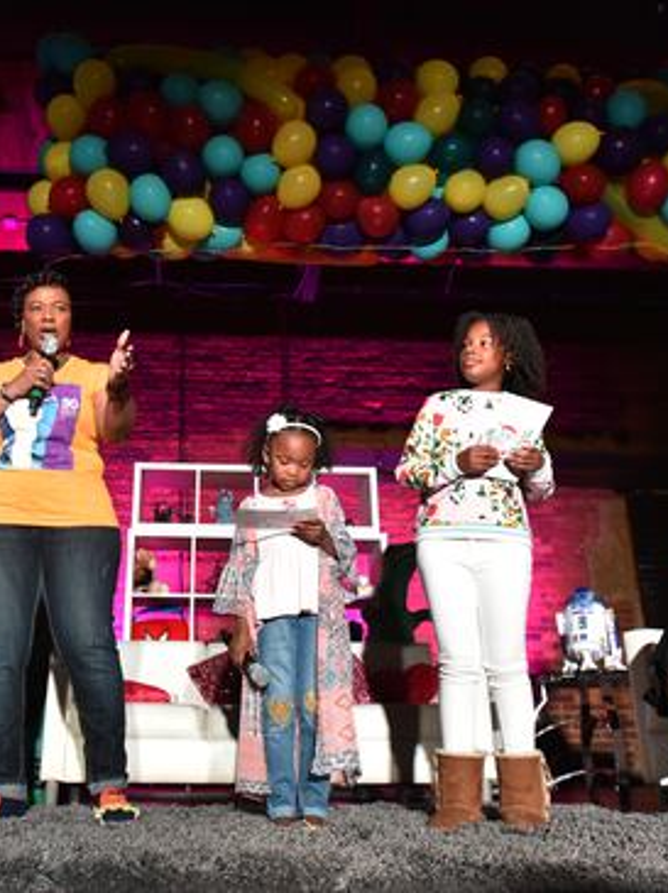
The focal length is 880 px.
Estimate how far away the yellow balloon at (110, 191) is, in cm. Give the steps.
Opposite edges: (111, 168), (111, 220)
Actual size ~ 24.2 cm
Apparent size = 220 - 168 = 52 px
Distance = focal length * actual size / apparent size = 880 * 24.2 / 52 = 409.5 cm
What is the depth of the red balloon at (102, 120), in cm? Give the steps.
Opposite edges: (106, 97), (106, 138)
Actual size ~ 19.1 cm
Apparent size = 138 - 97 = 41 px
Distance = focal length * actual size / apparent size = 880 * 19.1 / 41 = 410.0 cm
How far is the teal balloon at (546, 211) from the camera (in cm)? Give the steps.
Opposite edges: (546, 184), (546, 232)
Actual size ~ 22.3 cm
Apparent size = 232 - 184 = 48 px
Distance = focal length * actual size / apparent size = 880 * 22.3 / 48 = 408.8 cm
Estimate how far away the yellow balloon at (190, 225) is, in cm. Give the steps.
Opposite edges: (190, 197), (190, 248)
Actual size ~ 24.3 cm
Apparent size = 248 - 197 = 51 px
Distance = focal length * actual size / apparent size = 880 * 24.3 / 51 = 419.3 cm
